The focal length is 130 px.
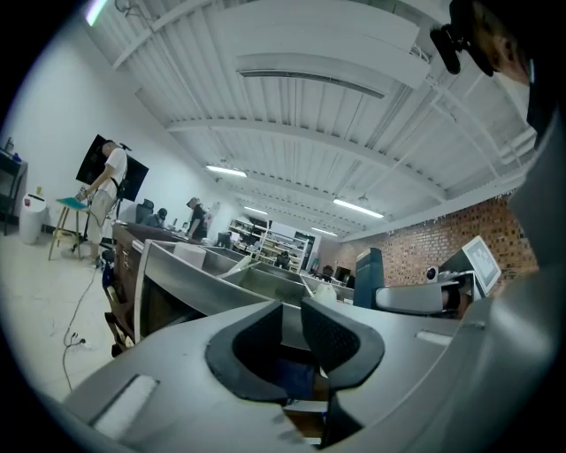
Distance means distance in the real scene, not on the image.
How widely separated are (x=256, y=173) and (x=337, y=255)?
3704mm

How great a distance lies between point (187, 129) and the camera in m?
1.95

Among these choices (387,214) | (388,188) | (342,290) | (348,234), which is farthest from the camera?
(348,234)

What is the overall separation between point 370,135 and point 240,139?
2.26 m

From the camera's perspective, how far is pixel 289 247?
3.80m

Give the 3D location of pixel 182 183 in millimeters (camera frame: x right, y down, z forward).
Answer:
(-2679, -1146, 2946)

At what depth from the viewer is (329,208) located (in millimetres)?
3745

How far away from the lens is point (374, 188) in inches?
93.52

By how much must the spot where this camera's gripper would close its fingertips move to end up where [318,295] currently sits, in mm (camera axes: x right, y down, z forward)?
(134, 226, 390)

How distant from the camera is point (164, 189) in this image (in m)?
2.47

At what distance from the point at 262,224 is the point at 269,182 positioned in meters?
1.33

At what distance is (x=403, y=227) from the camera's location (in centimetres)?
251.5

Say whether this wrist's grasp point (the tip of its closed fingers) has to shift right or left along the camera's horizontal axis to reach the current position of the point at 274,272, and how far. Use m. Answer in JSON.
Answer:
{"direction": "left", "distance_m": 0.055}

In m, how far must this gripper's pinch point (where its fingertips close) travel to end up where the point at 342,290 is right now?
0.66

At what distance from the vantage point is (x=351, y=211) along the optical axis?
343.3 cm

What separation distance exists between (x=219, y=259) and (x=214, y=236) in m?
4.31

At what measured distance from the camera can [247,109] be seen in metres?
1.59

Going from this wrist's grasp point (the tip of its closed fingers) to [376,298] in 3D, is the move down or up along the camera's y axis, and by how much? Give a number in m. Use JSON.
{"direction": "down", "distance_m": 0.021}

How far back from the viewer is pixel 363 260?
163 mm

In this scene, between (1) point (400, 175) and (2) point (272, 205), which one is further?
(2) point (272, 205)

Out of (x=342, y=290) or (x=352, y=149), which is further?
(x=352, y=149)

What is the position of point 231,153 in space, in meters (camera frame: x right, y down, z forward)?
(-1.264, -1.765, 2.850)

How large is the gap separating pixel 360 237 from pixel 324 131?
10.704ft

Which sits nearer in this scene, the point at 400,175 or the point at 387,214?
the point at 400,175

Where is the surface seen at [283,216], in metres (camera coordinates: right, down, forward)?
(-0.013, -0.323, 4.083)

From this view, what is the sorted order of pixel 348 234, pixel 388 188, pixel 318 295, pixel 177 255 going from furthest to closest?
pixel 348 234 → pixel 388 188 → pixel 318 295 → pixel 177 255

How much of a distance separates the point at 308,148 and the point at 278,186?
1478mm
